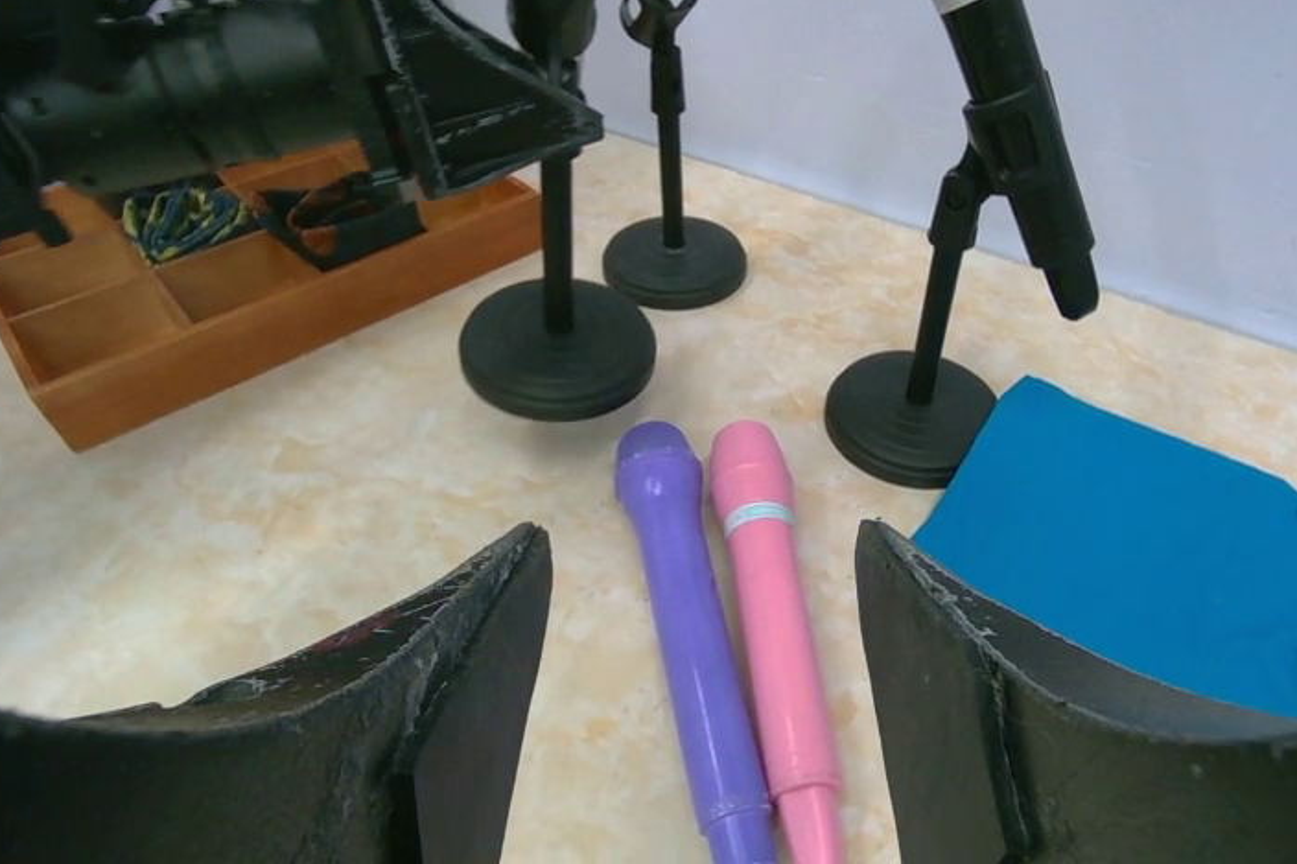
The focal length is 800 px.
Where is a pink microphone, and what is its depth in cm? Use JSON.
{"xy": [772, 607], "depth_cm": 37.6}
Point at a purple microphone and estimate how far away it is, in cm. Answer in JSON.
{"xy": [691, 616], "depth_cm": 37.2}
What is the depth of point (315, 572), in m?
0.42
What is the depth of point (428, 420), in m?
0.51
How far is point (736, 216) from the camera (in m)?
0.69
